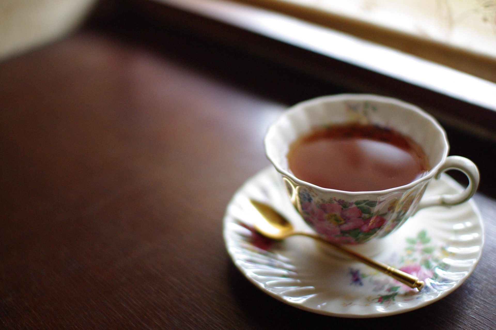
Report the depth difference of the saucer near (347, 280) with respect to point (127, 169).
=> approx. -9.6 cm
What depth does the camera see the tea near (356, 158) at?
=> approx. 31.6 cm
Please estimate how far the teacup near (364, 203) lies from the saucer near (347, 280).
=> approx. 4.2 cm
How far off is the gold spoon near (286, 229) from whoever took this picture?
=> approx. 31.8 cm
